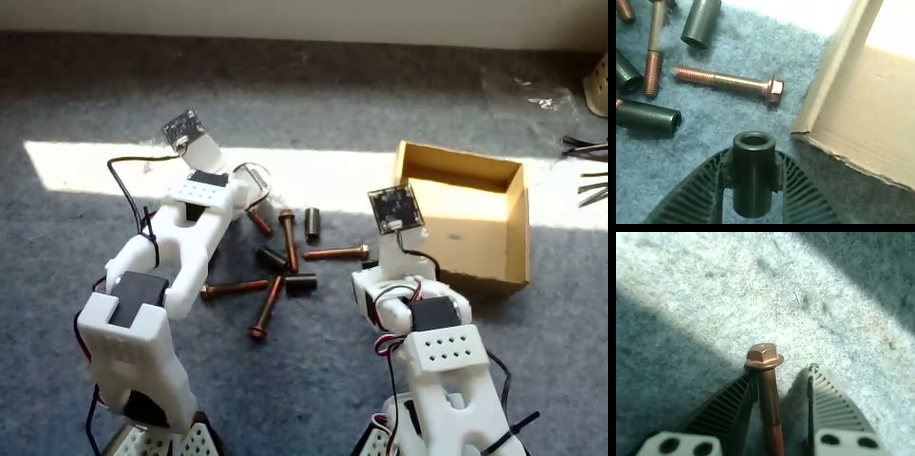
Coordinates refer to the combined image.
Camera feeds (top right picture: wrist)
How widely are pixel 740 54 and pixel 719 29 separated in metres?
0.024

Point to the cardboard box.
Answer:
[834, 79]

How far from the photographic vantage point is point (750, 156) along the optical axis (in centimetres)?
10.3

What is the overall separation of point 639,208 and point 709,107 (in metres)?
0.078

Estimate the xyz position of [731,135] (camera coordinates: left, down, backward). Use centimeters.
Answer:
(2.3, 1.6, -17.1)

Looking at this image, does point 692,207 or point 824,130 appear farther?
point 824,130

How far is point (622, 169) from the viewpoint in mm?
167

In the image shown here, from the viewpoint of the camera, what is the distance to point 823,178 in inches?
6.64

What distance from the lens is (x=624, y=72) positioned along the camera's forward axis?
0.161 metres

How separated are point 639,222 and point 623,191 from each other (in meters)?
0.022

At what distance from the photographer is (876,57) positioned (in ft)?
0.580

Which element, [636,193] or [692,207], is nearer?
[692,207]

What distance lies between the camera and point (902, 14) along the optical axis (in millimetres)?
181

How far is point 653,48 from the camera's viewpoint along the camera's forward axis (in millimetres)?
168

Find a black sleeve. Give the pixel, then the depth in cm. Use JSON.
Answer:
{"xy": [752, 170], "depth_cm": 10.5}

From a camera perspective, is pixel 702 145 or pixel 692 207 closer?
pixel 692 207

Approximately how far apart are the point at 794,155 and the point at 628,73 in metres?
0.118

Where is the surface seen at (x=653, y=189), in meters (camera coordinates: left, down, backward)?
(0.072, 0.050, -0.166)

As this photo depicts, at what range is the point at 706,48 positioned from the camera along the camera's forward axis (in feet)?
0.580
